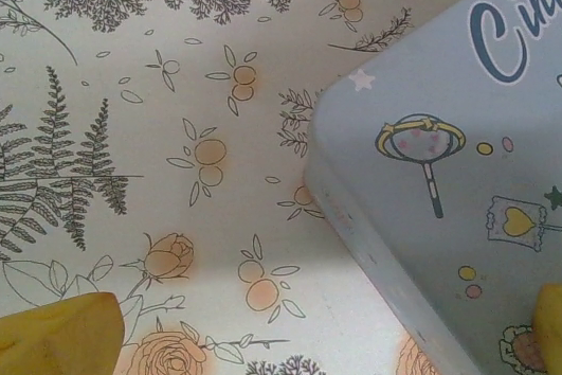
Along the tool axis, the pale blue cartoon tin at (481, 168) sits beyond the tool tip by 2.1 centimetres.
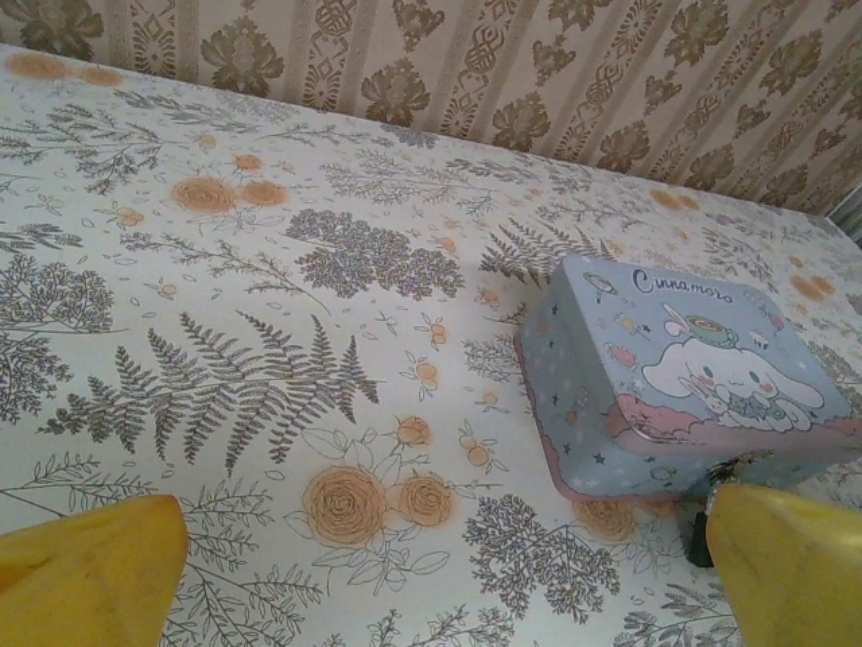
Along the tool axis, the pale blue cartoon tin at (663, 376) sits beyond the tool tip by 16.6 centimetres.
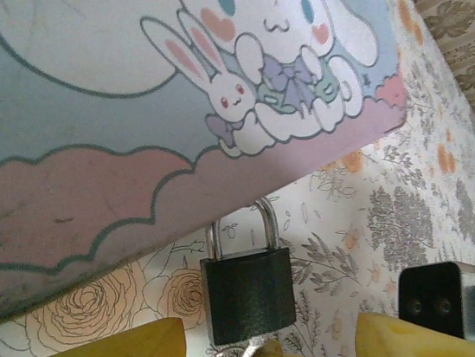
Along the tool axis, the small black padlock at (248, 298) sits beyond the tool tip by 1.7 centimetres.
